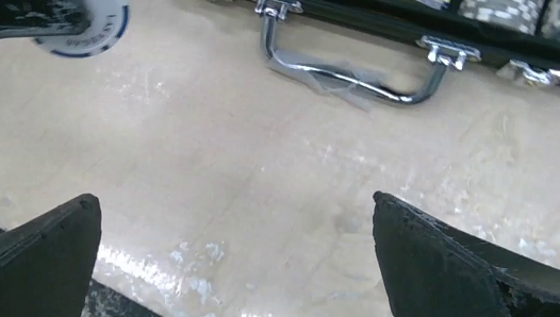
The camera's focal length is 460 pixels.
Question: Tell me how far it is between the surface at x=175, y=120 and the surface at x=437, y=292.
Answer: 23.6 centimeters.

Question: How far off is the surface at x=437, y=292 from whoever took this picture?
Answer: 10.4 centimeters.

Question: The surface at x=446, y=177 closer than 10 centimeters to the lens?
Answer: No.

